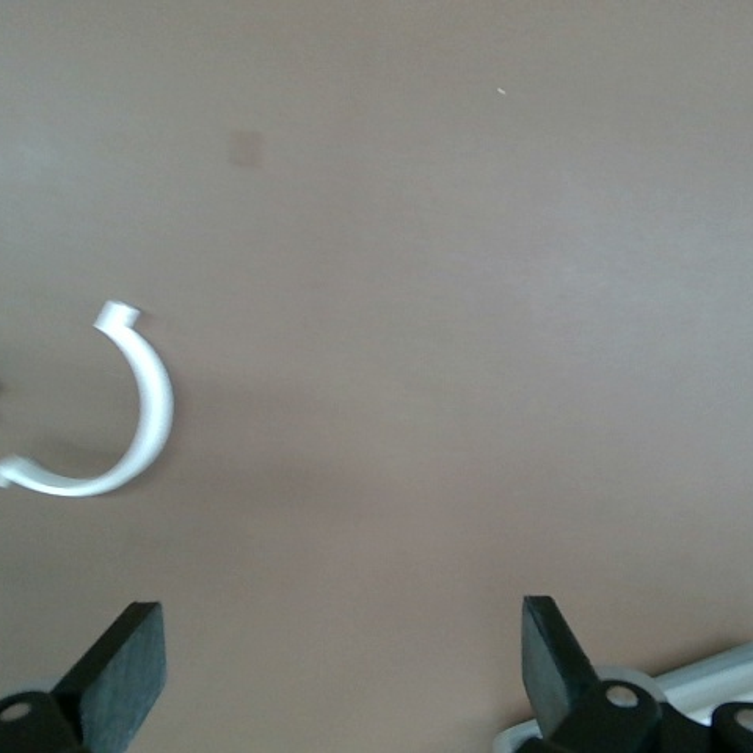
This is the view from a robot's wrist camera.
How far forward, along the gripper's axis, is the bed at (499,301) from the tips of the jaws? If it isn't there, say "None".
None
Left of the end effector or right of it, where's the curved strip at (156,421)? If it isn't there, say "None".
Left
